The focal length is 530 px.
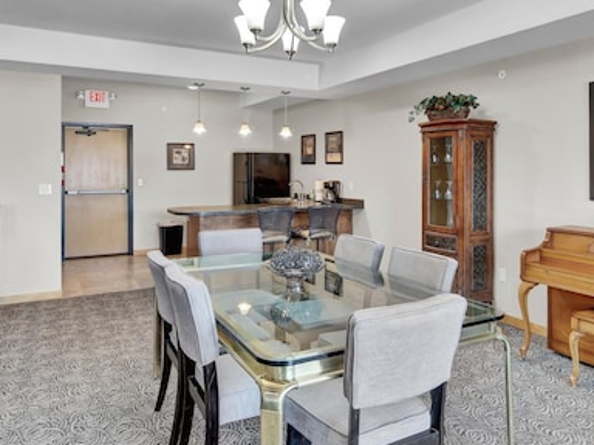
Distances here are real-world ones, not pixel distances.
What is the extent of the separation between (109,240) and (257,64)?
13.4 ft

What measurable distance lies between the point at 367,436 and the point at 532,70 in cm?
344

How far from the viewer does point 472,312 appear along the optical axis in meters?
2.24

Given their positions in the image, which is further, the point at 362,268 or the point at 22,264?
the point at 22,264

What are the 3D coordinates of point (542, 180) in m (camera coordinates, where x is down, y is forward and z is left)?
(-0.33, 4.05, -1.93)

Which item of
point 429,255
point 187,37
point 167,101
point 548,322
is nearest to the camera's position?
point 429,255

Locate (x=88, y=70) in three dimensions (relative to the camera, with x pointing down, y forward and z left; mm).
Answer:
(-1324, 4698, 1790)

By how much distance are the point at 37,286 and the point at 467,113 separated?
4.48 meters

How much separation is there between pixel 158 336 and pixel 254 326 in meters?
1.36

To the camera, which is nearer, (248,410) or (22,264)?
(248,410)

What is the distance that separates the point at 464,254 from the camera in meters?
4.32

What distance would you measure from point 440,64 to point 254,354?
3.31 m

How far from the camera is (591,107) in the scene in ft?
11.9

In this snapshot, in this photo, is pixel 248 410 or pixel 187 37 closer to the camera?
pixel 248 410

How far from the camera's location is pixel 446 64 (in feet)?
14.1

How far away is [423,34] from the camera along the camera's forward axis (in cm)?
410

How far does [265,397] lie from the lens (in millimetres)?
1728

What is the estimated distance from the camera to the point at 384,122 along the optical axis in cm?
588

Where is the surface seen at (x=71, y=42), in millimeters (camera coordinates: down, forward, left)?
(-1501, 4508, 1858)

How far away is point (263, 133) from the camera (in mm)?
8725

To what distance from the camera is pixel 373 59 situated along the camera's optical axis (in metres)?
4.75

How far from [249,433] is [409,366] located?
1.36 m

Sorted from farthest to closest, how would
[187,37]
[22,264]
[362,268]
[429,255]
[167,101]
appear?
[167,101] → [22,264] → [187,37] → [362,268] → [429,255]
